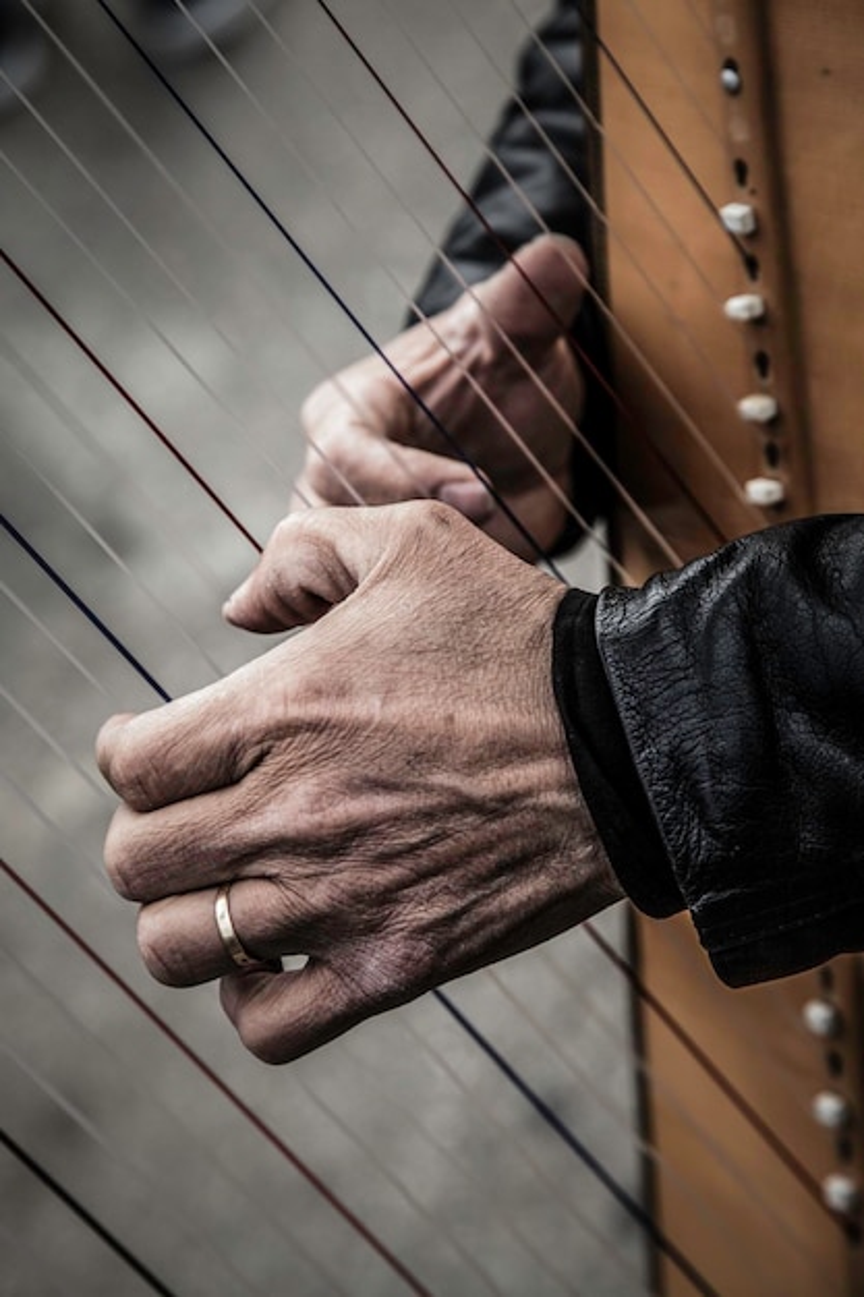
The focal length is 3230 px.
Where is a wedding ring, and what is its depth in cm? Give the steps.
Position in the image: (228, 931)
Edges: (218, 891), (243, 966)
Span in the image = sqrt((243 - 218)^2 + (966 - 891)^2) = 79 px
Real span ≈ 1.9 cm
Depth = focal length * real span / span in the image = 3230 * 1.9 / 79 = 77.7 cm
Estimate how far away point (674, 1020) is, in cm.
105.4
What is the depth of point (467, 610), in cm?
77.5
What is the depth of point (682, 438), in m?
0.991
